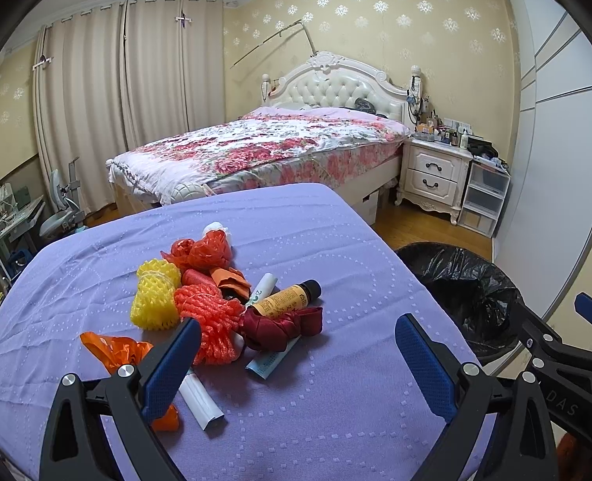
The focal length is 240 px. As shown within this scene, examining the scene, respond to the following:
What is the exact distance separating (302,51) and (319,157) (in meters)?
2.163

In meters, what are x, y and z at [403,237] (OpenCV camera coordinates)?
(0.702, -0.025, 1.461)

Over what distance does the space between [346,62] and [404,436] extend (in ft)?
8.445

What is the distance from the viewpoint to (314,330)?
18.5 cm

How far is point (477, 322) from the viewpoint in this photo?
34.7 cm

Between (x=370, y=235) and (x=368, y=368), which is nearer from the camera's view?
(x=368, y=368)

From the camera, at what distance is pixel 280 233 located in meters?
0.334

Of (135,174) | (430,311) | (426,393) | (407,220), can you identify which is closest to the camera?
(426,393)

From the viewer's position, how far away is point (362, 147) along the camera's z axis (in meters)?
1.152

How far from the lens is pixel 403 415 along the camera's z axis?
0.125 m

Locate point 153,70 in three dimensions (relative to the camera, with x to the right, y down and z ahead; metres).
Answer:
(-1.639, -1.992, 1.886)

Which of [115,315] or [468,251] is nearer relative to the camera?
[115,315]

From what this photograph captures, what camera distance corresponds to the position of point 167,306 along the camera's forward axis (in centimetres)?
18.5

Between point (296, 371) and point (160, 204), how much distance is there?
2.175 feet

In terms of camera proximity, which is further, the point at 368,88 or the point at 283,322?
the point at 368,88

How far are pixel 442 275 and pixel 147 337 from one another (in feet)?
1.593

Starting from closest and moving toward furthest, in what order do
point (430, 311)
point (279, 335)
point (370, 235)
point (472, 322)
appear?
point (279, 335) < point (430, 311) < point (370, 235) < point (472, 322)

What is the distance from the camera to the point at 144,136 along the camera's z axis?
2.193m

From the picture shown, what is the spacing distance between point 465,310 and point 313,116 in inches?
76.06

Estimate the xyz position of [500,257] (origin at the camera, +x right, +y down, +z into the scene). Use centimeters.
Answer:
(117.9, 7.9, 101.2)

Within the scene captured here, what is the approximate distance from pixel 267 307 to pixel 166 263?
11.8 centimetres

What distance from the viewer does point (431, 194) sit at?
1.600 meters

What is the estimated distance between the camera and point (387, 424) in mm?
122
